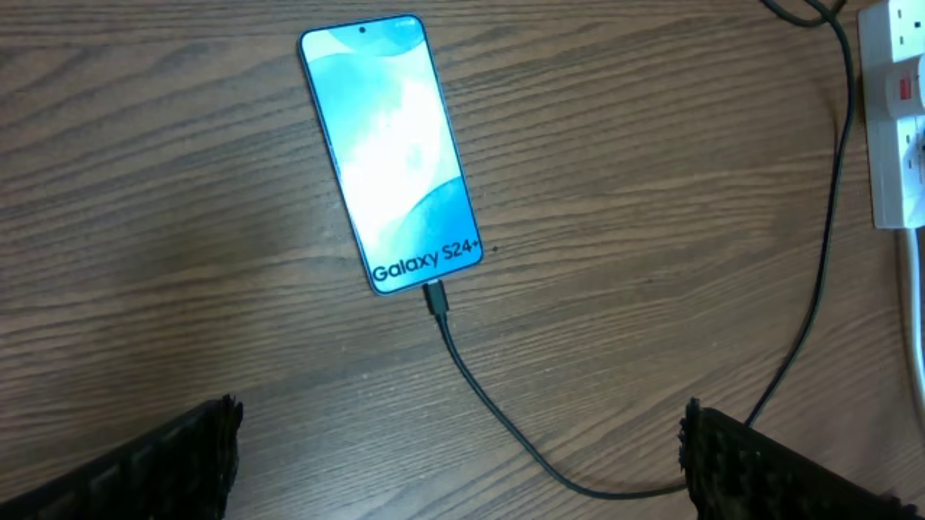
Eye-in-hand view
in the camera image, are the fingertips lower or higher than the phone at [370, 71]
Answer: Lower
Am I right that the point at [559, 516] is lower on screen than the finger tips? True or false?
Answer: True
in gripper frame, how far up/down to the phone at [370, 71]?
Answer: Up by 0.051 meters
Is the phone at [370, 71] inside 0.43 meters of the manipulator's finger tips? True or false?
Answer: True
